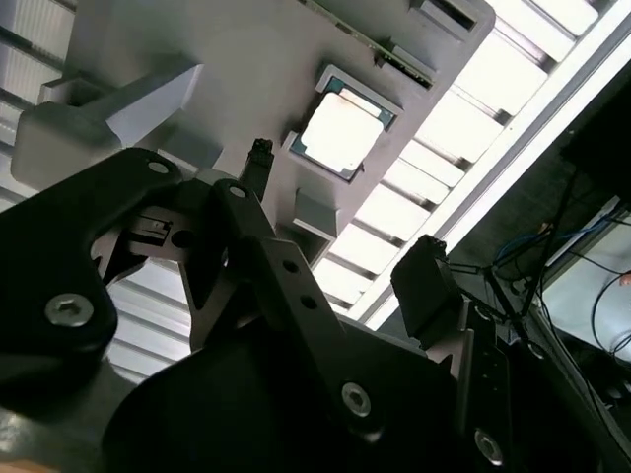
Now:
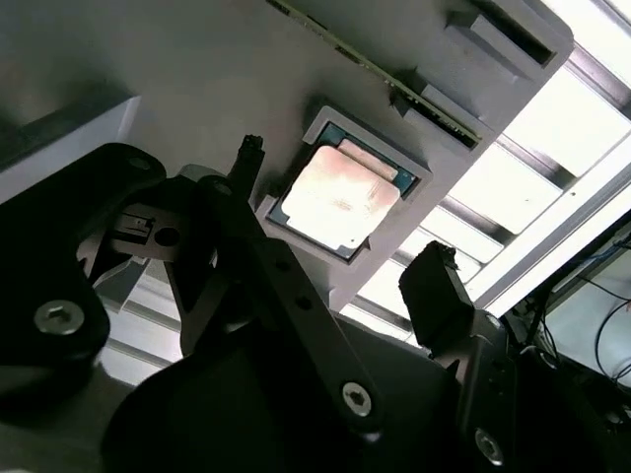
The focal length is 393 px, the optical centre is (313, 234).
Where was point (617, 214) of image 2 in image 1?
[545, 146]
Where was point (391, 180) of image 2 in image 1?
[377, 117]
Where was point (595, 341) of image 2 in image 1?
[591, 316]
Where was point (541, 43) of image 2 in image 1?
[467, 16]
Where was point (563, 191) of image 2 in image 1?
[504, 127]
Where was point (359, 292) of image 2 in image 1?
[357, 213]
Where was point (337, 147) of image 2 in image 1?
[338, 93]
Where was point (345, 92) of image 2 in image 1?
[343, 55]
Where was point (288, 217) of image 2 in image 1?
[305, 147]
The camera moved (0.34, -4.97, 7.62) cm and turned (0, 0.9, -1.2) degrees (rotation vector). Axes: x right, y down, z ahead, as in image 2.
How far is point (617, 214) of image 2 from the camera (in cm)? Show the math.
Same point in image 1: (545, 146)
Lens distortion: small
Without the rotation = (545, 146) rotated by (0, -0.9, 1.2) degrees = (539, 152)
Disparity in x = 539 - 617 = -78 px
Pixels from centre = 539 - 313 = 226 px
Depth = (focal length * move right - pixels from centre * move ahead) / disparity = (393 * 0.34 - 226 * 7.62) / (-78) = (133.62 - 1722.12) / (-78) = -1588.5 / (-78) = 20.4 cm
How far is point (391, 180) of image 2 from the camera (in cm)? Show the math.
Same point in image 1: (377, 117)
Lens distortion: small
Without the rotation = (377, 117) rotated by (0, -0.9, 1.2) degrees = (373, 119)
Disparity in y = 119 - 180 = -61 px
Pixels from centre = 119 - 234 = -115 px
Depth = (focal length * move down - pixels from centre * move ahead) / disparity = (393 * (-4.97) - (-115) * 7.62) / (-61) = (-1953.21 - (-876.3)) / (-61) = -1076.91 / (-61) = 17.7 cm
